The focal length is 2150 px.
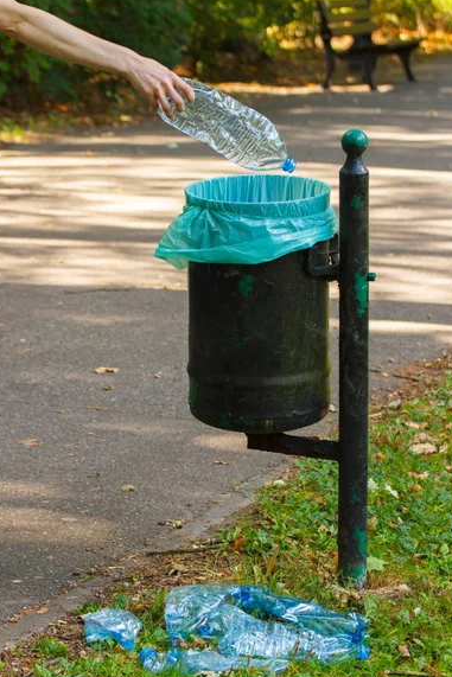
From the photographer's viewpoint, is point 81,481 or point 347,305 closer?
point 347,305

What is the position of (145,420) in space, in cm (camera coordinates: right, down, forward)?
(-35, 36, 936)

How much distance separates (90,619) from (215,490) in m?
1.96

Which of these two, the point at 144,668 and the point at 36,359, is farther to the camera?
the point at 36,359

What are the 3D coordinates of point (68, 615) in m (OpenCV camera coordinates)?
(-0.46, 0.82, 6.33)

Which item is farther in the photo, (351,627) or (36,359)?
(36,359)

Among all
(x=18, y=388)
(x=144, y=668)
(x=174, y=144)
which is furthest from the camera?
(x=174, y=144)

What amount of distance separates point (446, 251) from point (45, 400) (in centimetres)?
541

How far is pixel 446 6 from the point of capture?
37799 mm

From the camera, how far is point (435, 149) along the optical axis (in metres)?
21.0

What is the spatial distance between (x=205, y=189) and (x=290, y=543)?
1.22 meters

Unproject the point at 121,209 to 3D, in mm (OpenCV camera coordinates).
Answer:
(-799, -990, 16487)

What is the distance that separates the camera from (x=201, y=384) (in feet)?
21.5

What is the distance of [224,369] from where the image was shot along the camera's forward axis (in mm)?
6404

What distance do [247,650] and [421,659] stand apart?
19.0 inches

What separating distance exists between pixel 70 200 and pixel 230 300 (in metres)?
10.8

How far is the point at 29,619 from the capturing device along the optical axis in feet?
20.6

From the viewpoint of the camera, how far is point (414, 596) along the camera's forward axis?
6.58 m

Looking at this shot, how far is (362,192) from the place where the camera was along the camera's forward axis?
621cm

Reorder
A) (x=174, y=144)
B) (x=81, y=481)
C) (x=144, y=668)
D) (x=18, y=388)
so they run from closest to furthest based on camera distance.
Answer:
(x=144, y=668) < (x=81, y=481) < (x=18, y=388) < (x=174, y=144)

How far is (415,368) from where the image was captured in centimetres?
1065

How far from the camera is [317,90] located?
28.9m

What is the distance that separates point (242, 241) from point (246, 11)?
76.7 feet
